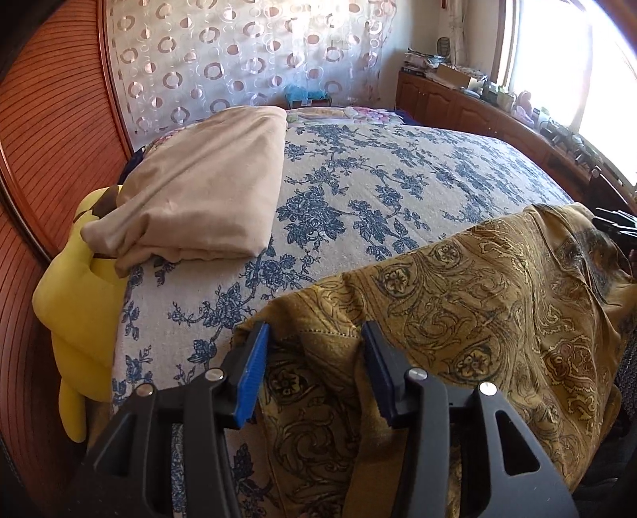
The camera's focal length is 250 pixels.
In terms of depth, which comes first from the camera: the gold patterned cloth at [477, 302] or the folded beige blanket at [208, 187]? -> the gold patterned cloth
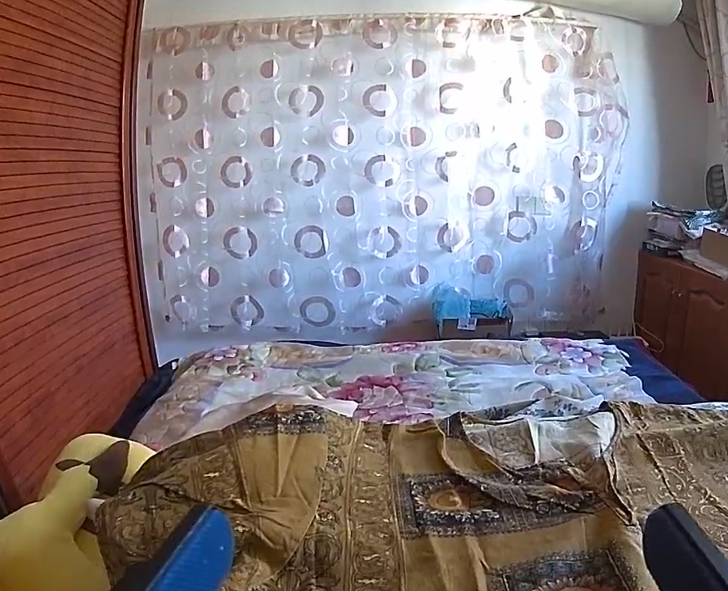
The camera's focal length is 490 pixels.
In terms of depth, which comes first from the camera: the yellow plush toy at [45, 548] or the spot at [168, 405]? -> the yellow plush toy at [45, 548]
